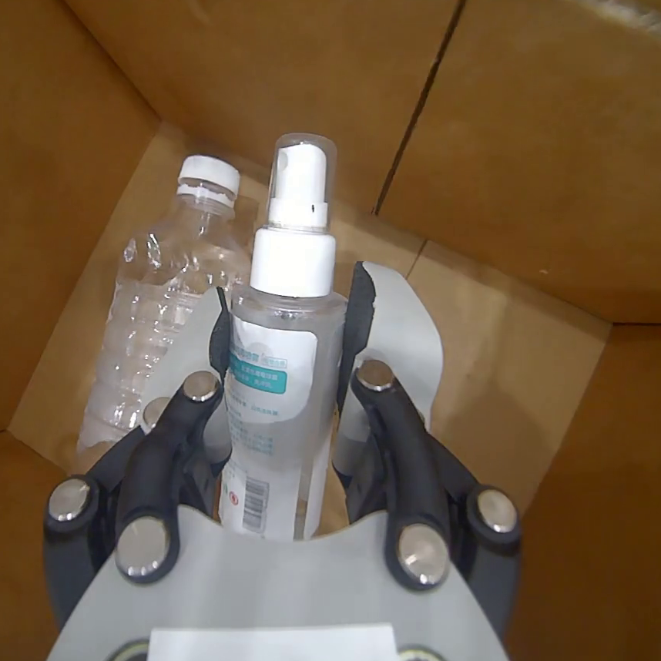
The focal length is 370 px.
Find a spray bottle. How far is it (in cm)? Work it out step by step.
Pixel: (286, 343)
Edge pixels: (231, 330), (340, 342)
Size in the image = √((340 - 231)² + (342 - 330)²) = 110 px
Actual size ≈ 3.2 cm
Distance from the camera = focal length × actual size / size in the image = 370 × 3.2 / 110 = 10.8 cm
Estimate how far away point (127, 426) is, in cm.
16.6
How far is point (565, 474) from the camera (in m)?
0.176
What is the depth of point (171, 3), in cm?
11.0
